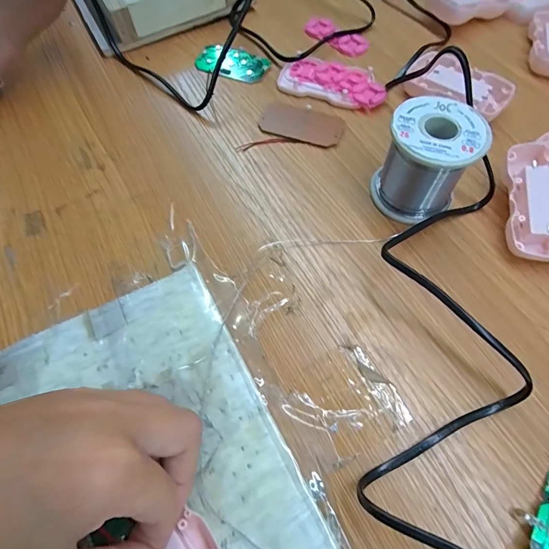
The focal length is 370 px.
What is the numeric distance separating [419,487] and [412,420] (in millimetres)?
34

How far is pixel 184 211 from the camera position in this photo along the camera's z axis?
0.291m

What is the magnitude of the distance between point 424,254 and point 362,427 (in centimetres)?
12.7

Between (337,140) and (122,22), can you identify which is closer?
(337,140)

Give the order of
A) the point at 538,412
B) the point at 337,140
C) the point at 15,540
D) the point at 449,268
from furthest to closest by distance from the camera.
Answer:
the point at 337,140 > the point at 449,268 > the point at 538,412 > the point at 15,540

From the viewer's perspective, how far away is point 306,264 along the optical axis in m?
0.267

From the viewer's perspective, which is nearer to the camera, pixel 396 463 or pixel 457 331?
pixel 396 463

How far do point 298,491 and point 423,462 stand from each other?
0.237 ft

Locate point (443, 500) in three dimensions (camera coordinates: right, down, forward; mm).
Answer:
(91, 122, 199)

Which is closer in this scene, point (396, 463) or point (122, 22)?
point (396, 463)

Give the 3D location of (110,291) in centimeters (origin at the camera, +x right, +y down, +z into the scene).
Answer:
(-11.6, 1.2, 25.9)

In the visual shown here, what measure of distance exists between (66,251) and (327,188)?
0.208 meters

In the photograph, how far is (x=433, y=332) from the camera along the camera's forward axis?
24.4 cm

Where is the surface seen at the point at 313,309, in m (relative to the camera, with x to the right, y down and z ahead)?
(0.027, 0.024, 0.251)

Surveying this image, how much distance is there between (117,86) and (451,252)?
36.4 centimetres

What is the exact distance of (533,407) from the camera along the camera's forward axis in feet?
0.724

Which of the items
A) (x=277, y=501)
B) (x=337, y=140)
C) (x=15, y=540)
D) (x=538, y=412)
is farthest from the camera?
(x=337, y=140)

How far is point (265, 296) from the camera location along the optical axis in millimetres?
255

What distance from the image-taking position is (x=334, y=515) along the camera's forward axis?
0.193 m

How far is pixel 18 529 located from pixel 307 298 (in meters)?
0.187

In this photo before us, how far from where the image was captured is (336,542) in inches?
7.35

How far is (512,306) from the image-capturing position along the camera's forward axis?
0.253 meters

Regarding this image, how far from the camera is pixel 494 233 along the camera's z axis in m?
0.279
